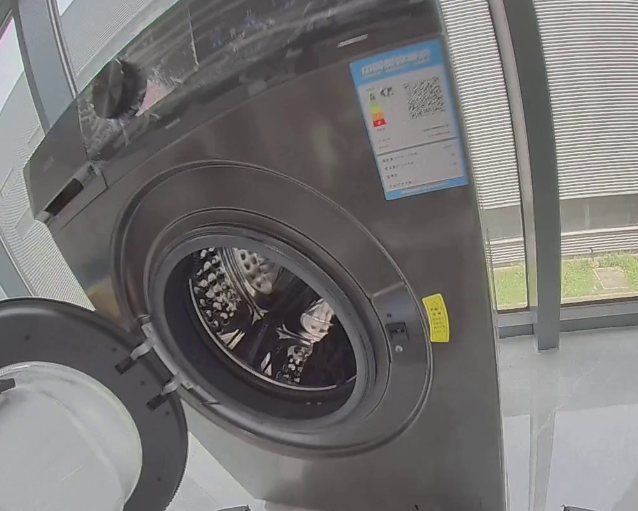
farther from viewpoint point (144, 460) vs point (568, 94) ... point (568, 94)
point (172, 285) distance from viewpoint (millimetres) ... 457
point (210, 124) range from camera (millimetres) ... 305
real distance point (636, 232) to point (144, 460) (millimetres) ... 1274
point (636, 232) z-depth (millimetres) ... 678
